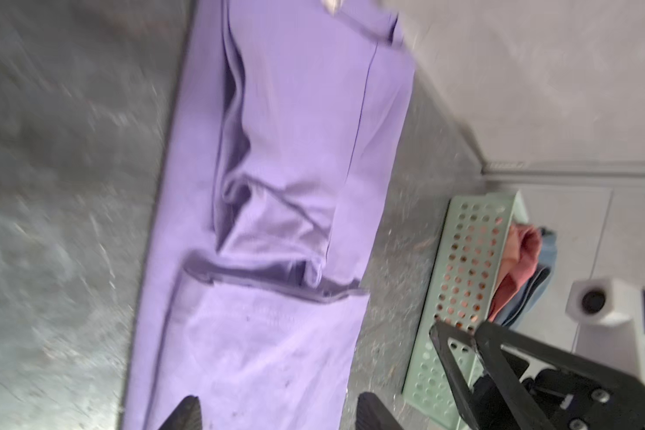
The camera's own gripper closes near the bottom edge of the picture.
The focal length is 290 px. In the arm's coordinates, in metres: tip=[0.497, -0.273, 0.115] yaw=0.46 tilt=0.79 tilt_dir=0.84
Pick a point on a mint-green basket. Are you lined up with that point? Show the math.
Mint-green basket: at (458, 270)
Spot straight below the gripper: (157, 319)
Error right in the picture ~ 0.425 m
Error up in the picture ~ -0.047 m (measured in the arm's xy plane; from this camera angle, the point appears above the landing spot)
Picture right, in the arm's axes = (cos(yaw), sin(yaw)) = (cos(0.46), sin(0.46)) = (0.896, 0.444)
Picture up, in the arm's axes = (-sin(yaw), cos(yaw)) = (-0.444, 0.896)
Move = error right * picture right + error up * picture up = 0.425 * (0.896, 0.444) + (-0.047) * (-0.444, 0.896) = (0.402, 0.147) m
New position = tip + move = (0.497, -0.273) + (0.402, 0.147) = (0.899, -0.126) m
Distance to move = sqrt(0.402**2 + 0.147**2) = 0.428 m
Lined up (within 0.02 m)? 0.428 >= 0.02, so no
